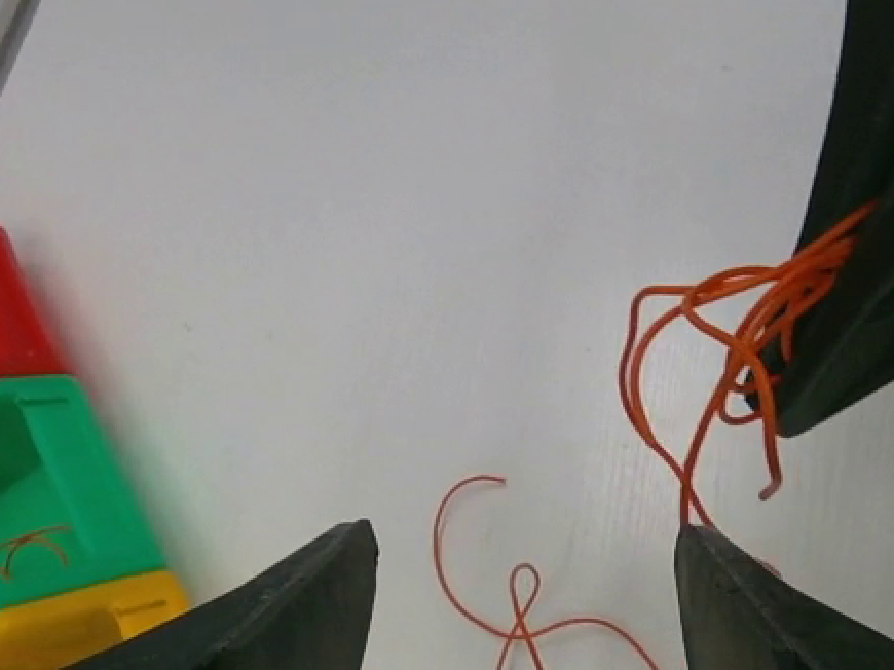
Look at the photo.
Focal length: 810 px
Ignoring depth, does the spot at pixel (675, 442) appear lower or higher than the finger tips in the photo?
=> In the photo, the spot at pixel (675, 442) appears higher than the finger tips.
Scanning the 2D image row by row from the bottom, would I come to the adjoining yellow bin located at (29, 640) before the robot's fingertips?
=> Yes.
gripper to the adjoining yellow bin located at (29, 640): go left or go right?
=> That's left.
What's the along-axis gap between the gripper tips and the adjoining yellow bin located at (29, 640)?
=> 2.3 in more.
